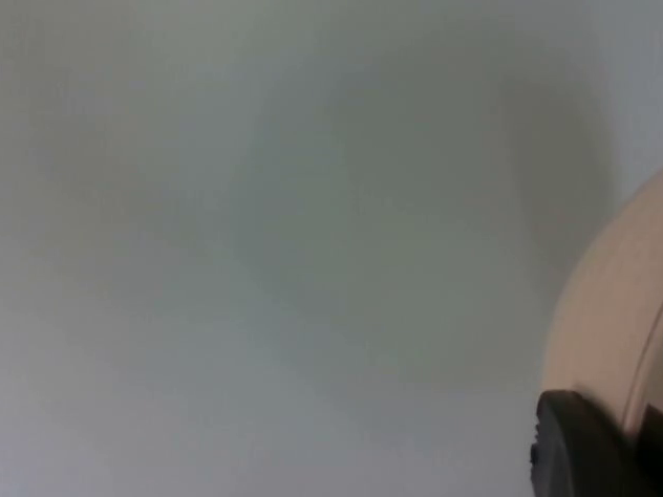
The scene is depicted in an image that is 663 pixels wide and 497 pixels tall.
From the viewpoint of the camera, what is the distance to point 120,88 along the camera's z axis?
0.718 ft

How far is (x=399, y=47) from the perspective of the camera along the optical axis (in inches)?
9.33

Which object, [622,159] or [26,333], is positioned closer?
[26,333]

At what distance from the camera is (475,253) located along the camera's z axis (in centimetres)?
25.3

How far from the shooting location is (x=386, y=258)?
0.806 feet

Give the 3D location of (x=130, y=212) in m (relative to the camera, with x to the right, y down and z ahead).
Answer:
(-0.069, -0.012, 0.224)

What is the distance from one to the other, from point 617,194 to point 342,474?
0.517 ft

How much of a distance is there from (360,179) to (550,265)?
87 mm

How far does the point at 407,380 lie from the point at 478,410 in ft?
0.111

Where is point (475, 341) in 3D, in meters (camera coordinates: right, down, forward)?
(0.058, 0.037, 0.258)

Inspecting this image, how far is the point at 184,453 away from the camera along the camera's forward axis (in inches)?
9.36

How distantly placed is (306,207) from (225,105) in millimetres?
46

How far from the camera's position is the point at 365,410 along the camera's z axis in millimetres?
251

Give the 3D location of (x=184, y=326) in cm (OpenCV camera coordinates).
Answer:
(-5.3, 2.8, 23.2)

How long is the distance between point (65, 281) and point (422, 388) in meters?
0.138

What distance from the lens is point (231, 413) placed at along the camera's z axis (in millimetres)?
240

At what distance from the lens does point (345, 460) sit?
251 millimetres

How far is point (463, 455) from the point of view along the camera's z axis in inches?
10.32

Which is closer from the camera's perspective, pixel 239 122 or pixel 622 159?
pixel 239 122

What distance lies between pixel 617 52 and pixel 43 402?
0.250 meters
